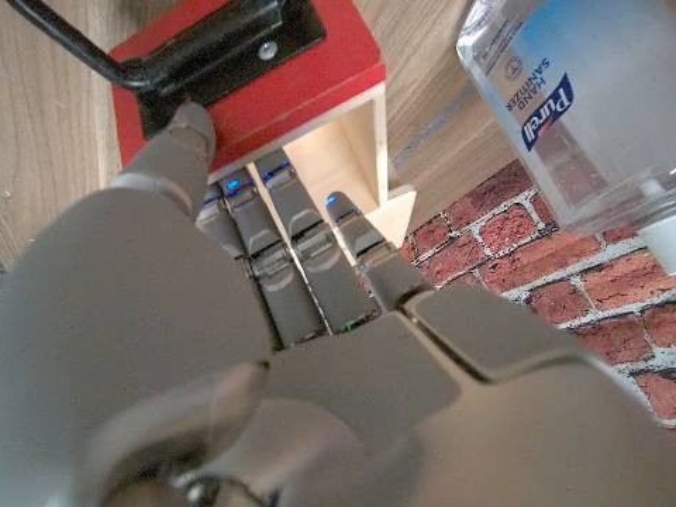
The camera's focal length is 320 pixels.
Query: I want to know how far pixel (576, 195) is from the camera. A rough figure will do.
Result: Somewhere near 9 inches.
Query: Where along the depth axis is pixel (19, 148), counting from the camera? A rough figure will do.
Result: 8 inches or so.
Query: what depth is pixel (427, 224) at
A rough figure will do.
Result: 29 inches or so.
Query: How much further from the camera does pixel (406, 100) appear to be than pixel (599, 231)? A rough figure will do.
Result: 4 inches more distance.
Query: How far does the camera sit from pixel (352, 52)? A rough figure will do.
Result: About 5 inches.
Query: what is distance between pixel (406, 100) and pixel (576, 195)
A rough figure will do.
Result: 7 inches or so.
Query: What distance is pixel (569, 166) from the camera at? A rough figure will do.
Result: Maybe 9 inches.
